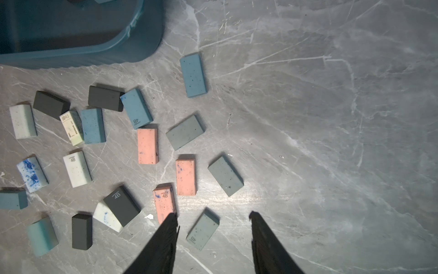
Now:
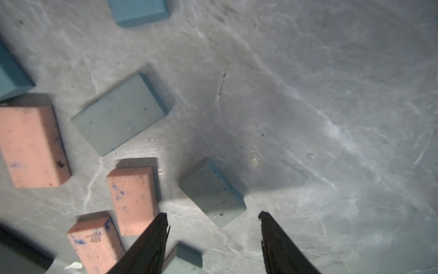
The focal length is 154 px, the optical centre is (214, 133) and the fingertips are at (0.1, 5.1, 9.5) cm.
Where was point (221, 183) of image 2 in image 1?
[229, 168]
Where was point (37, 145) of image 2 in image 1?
[151, 144]
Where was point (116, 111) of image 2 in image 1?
[184, 130]
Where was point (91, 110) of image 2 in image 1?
[173, 129]
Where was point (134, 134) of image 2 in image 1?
[189, 140]
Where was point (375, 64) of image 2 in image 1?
[309, 107]
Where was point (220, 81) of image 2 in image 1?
[228, 117]
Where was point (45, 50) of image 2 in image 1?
[159, 107]
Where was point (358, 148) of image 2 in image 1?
[312, 153]
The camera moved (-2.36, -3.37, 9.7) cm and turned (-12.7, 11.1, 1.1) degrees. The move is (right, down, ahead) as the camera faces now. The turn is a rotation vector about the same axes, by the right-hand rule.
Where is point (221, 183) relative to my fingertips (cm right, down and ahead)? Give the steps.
Same point in image 1: (229, 168)
Lens distortion: small
Without the rotation = (229, 168) rotated by (12.7, -11.1, -1.1) degrees = (199, 133)
Disparity in y = 133 - 183 = -50 px
Pixels from centre = 133 - 133 = 0 px
Depth = (focal length × move down - pixels from centre × move ahead) / disparity = (154 × (-3.37) - 0 × 9.7) / (-50) = (-518.98 - 0) / (-50) = -518.98 / (-50) = 10.4 cm
Right of the camera ≈ 0.5 cm
Down from the camera ≈ 3.2 cm
From the fingertips = (right, down, depth) - fingertips = (0.5, 3.2, 10.4) - (0.1, 5.1, 9.5) = (0.4, -1.9, 0.9) cm
Between the fingers? no
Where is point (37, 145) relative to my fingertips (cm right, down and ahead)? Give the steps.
Same point in image 1: (151, 144)
Lens distortion: small
Without the rotation = (151, 144) rotated by (12.7, -11.1, -1.1) degrees = (112, 111)
Disparity in x = 112 - 37 = 75 px
Pixels from centre = 112 - 214 = -102 px
Depth = (focal length × move right - pixels from centre × move ahead) / disparity = (154 × (-2.36) - (-102) × 9.7) / 75 = (-363.44 - (-989.4)) / 75 = 625.96 / 75 = 8.3 cm
Right of the camera = (x - centre x) × depth / focal length = (37 - 214) × 8.3 / 154 = -9.5 cm
Down from the camera = (y - centre y) × depth / focal length = (145 - 133) × 8.3 / 154 = 0.6 cm
From the fingertips = (right, down, depth) - fingertips = (-9.5, 0.6, 8.3) - (0.1, 5.1, 9.5) = (-9.6, -4.5, -1.2) cm
Between the fingers? no
